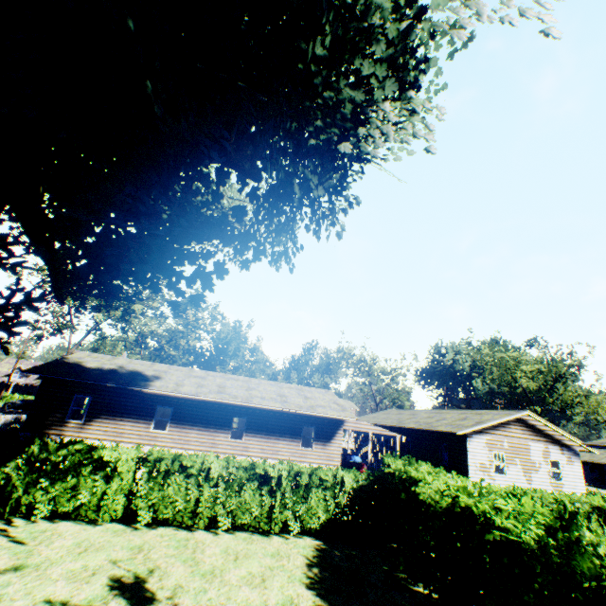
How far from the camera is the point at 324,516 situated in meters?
11.1

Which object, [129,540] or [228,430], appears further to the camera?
[228,430]

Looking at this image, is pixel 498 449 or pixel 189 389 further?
pixel 498 449

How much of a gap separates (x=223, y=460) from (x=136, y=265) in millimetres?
8243

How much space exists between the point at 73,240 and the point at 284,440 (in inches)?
681

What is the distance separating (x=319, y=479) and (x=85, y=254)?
12.6 metres

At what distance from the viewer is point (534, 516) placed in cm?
536

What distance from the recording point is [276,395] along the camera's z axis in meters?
23.3

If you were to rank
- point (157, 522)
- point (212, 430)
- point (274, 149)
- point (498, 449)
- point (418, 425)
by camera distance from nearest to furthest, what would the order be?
1. point (274, 149)
2. point (157, 522)
3. point (212, 430)
4. point (498, 449)
5. point (418, 425)

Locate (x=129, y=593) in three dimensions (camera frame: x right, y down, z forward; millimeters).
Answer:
(-3745, 6256, 6531)

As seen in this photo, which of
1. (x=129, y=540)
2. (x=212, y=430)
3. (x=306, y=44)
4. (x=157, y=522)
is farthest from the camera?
(x=212, y=430)

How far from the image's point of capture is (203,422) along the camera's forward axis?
20484 millimetres

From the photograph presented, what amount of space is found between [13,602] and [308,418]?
17.7 metres

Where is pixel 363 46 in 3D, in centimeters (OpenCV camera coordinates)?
(147, -624, 739)

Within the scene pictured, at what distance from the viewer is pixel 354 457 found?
85.4ft

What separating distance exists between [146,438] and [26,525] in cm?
1081

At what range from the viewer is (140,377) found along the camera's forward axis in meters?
21.1

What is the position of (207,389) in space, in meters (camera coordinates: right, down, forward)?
(-6.71, 6.11, 21.36)

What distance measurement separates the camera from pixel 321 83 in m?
6.30

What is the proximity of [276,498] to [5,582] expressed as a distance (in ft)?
23.1

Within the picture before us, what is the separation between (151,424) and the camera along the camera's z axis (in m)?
19.7

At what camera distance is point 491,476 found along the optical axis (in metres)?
21.5

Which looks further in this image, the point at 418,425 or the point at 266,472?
the point at 418,425
